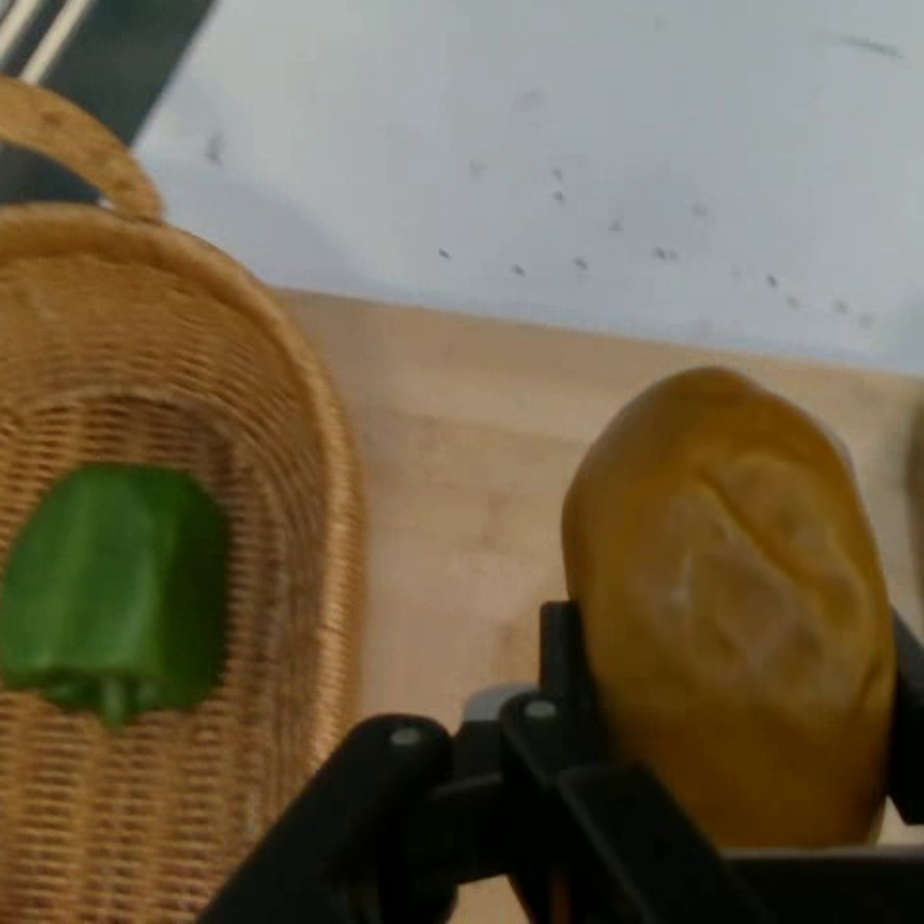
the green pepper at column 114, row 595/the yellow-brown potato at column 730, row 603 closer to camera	the yellow-brown potato
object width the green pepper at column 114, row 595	7 centimeters
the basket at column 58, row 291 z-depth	45 centimeters
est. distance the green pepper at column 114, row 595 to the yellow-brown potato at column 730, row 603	28 centimeters
